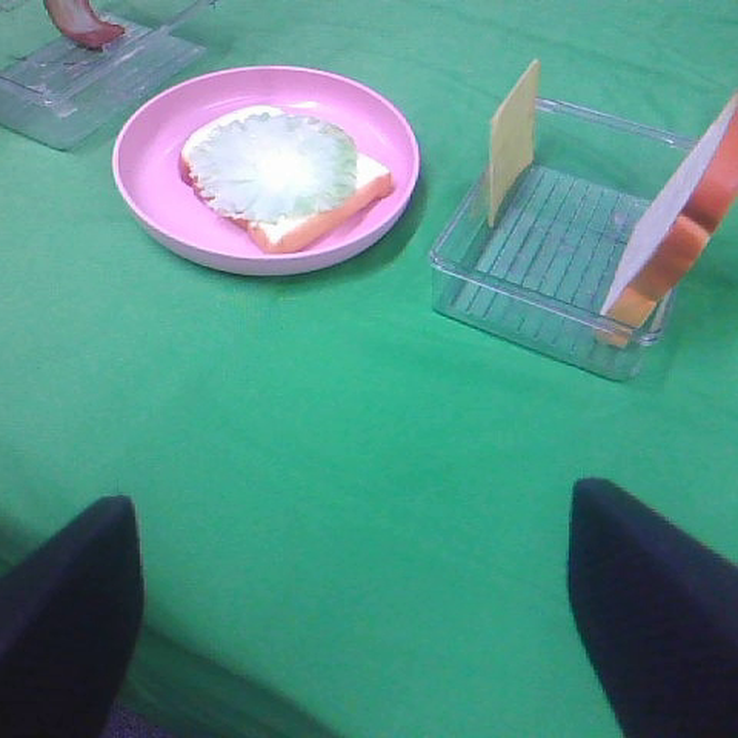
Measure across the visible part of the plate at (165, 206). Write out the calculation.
Actual size: about 20.1 cm
Edge pixels: (114, 170), (417, 170)
Apparent size = 417 - 114 = 303 px
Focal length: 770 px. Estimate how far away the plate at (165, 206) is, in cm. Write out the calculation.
Distance = focal length * actual size / apparent size = 770 * 20.1 / 303 = 51.1 cm
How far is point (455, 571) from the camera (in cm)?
36.3
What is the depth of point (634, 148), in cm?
57.1
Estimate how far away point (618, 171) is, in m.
0.57
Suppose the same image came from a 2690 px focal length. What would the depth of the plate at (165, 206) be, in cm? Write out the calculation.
Distance = focal length * actual size / apparent size = 2690 * 20.1 / 303 = 178.4 cm
